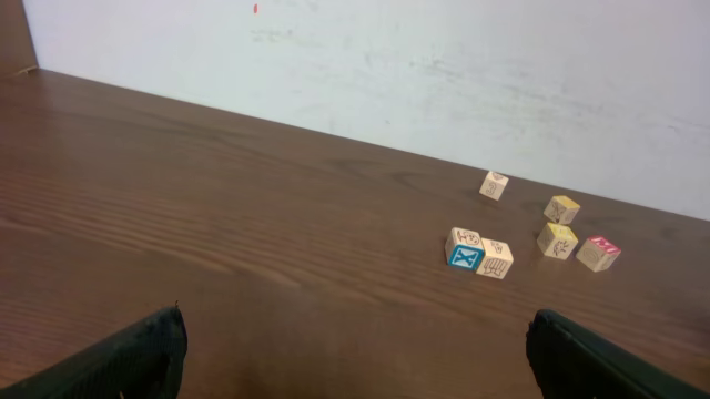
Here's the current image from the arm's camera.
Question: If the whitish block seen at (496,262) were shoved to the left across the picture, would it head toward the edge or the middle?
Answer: the middle

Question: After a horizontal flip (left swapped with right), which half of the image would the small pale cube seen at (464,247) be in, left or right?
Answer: left

